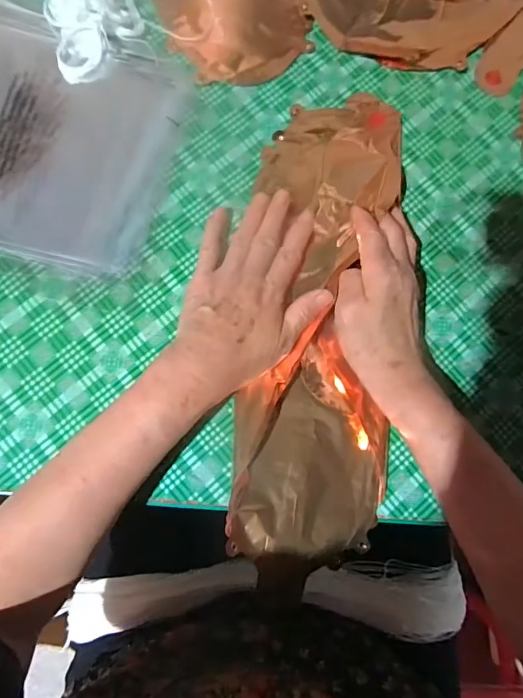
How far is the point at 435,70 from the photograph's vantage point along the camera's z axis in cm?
44.1

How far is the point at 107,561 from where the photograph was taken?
1.539 ft

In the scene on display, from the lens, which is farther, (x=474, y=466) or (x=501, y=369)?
(x=501, y=369)

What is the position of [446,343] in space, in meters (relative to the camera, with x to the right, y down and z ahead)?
(0.164, -0.004, 0.398)

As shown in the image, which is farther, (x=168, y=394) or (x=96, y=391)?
(x=96, y=391)

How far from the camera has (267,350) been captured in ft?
1.157

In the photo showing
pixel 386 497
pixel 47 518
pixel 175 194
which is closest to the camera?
pixel 47 518

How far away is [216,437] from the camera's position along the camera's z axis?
0.374m

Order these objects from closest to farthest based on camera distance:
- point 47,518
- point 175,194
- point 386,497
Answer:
point 47,518 < point 386,497 < point 175,194

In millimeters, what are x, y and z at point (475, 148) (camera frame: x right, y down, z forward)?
(204, -190, 434)

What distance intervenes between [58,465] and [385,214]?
0.319 meters

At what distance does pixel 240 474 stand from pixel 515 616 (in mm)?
215

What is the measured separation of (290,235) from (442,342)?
6.46 inches

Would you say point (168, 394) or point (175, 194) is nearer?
point (168, 394)

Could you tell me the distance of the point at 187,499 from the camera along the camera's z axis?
0.363 m

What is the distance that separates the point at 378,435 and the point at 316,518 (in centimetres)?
8.6

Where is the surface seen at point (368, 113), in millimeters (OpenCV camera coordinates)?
(98, -213, 419)

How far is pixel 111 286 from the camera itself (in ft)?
1.283

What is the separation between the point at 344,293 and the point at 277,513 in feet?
0.602

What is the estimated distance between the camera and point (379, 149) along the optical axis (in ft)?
1.348

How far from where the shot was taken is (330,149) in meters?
0.419

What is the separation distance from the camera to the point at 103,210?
0.405 metres

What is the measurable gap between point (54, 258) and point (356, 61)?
1.105 feet
